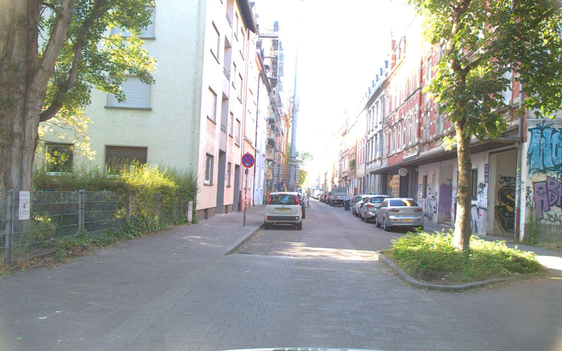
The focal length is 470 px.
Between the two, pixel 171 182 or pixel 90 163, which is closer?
pixel 171 182

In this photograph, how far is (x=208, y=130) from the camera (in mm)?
20506

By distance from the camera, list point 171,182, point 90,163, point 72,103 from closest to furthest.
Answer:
point 72,103 < point 171,182 < point 90,163

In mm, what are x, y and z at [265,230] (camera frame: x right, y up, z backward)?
(-826, -2269, -19530)

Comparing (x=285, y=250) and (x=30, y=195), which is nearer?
(x=30, y=195)

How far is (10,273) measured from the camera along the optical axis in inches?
275

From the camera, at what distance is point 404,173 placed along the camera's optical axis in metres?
32.7

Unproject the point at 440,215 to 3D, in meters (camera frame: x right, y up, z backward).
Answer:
(8.79, -2.32, -26.85)

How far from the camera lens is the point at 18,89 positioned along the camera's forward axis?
8.64 m

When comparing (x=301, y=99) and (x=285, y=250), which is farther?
(x=301, y=99)

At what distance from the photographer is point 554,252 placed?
13.8m

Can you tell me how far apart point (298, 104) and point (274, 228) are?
3369cm

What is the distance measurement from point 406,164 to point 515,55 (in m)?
22.7

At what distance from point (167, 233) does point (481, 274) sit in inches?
352

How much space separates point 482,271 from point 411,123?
1050 inches

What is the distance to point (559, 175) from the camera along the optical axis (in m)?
16.4

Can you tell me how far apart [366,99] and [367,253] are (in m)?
52.3

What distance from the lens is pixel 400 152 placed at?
125 ft

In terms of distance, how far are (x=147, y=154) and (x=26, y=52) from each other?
34.4 ft

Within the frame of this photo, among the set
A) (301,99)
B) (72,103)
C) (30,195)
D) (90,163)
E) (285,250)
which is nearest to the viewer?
(30,195)

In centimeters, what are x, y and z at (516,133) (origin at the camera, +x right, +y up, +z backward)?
(852, 137, -1743)

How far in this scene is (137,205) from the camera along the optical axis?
1248 cm

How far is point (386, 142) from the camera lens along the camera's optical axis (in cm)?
4554
